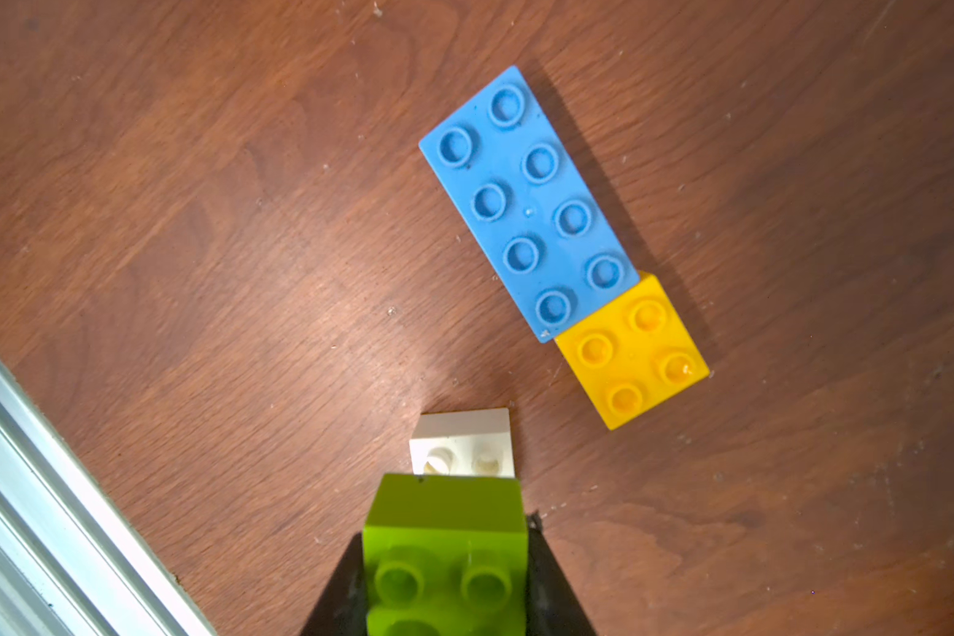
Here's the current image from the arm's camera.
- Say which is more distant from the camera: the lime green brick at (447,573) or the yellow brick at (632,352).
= yellow brick
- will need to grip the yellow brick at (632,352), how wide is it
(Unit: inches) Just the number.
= 1.2
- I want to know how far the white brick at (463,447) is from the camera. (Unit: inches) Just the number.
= 5.0
